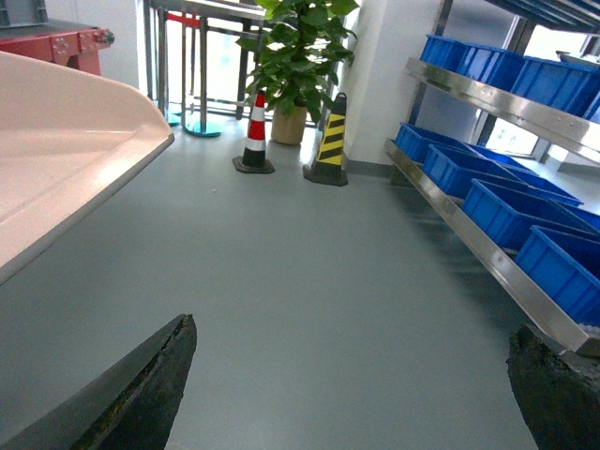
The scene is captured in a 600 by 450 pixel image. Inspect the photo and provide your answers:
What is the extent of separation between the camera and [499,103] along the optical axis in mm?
1657

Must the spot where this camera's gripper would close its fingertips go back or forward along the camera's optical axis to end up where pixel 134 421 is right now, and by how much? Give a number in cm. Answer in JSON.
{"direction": "back", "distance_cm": 2.6}

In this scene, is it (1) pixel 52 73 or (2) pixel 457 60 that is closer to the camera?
(1) pixel 52 73

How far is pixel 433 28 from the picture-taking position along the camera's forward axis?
2508mm

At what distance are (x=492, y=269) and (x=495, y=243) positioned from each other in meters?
0.120

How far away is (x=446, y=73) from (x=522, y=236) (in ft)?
3.472

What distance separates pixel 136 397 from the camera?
0.075m

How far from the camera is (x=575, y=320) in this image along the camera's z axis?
1236 millimetres

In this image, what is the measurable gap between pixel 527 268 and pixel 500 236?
199 mm

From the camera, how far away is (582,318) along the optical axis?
4.041 ft

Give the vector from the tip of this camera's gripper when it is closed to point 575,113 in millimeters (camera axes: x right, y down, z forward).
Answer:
(940, -442, 1213)

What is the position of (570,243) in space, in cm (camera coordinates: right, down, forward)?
(108.7, 4.5, 153.0)

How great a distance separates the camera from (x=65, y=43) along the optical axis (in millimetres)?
1807

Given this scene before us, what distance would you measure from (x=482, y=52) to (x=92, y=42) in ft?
6.794

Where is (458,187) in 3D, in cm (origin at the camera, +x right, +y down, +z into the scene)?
(81.7, -23.9, 200.1)

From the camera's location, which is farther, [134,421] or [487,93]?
[487,93]

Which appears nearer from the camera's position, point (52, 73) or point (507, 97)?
point (52, 73)

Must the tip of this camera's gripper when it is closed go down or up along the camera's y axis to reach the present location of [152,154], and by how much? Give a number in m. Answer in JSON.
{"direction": "up", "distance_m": 0.076}

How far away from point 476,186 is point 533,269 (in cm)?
54.2

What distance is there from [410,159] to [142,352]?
2.526 m

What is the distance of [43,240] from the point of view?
0.174 m

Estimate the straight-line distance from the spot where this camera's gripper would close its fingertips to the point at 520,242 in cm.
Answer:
175.5

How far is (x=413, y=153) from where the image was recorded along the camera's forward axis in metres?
2.420

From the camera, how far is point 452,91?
2.040 m

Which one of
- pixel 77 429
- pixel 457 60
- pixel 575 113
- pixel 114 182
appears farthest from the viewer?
pixel 457 60

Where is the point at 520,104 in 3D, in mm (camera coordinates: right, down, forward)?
(880, -526, 1527)

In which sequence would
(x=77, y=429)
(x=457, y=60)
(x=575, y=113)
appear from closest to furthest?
(x=77, y=429) < (x=575, y=113) < (x=457, y=60)
